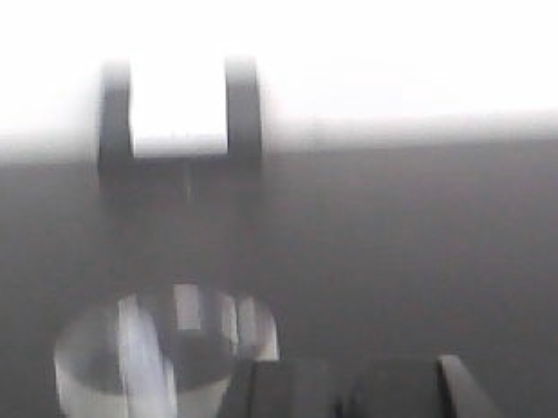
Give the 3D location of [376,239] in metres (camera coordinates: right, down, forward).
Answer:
(0.070, 0.022, 0.635)

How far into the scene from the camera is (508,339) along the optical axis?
49.4 centimetres

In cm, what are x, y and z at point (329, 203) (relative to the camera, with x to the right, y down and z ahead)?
(4.0, -0.4, 70.9)

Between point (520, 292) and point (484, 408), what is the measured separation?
18.36 inches

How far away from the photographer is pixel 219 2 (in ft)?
2.691

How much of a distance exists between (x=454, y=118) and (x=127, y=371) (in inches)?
23.31

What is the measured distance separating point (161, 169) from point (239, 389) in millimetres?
687

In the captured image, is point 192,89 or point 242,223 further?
point 192,89

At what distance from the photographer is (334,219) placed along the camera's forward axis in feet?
2.218

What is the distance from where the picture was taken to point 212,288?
580mm

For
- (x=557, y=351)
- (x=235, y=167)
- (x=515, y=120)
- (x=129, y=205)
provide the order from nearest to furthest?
(x=557, y=351) → (x=129, y=205) → (x=235, y=167) → (x=515, y=120)

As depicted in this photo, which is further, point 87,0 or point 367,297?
point 87,0

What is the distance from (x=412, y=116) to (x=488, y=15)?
0.120m

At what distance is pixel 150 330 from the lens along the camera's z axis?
0.339 meters

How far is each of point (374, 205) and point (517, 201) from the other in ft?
0.368

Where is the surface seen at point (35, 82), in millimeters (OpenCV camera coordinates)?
(-225, -118, 844)

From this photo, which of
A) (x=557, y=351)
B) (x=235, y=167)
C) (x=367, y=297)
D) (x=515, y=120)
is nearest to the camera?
(x=557, y=351)

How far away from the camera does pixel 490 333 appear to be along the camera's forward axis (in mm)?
500

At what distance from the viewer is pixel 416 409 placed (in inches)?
3.93

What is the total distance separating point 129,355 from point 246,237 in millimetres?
322

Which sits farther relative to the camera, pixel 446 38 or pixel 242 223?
pixel 446 38

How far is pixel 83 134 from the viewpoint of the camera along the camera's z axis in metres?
0.863

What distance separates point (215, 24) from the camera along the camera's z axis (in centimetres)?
82.8
